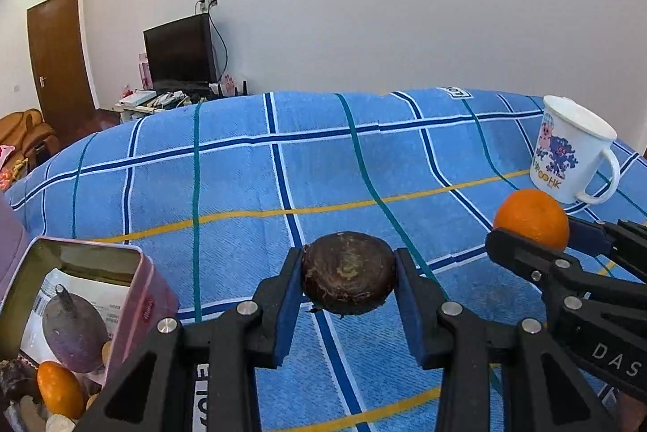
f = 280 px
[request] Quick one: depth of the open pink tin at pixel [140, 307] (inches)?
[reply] approx. 4 in
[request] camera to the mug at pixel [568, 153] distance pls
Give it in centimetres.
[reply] approx. 21 cm
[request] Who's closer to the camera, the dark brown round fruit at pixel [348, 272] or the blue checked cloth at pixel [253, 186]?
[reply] the dark brown round fruit
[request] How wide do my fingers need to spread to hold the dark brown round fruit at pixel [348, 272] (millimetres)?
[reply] approx. 36 mm
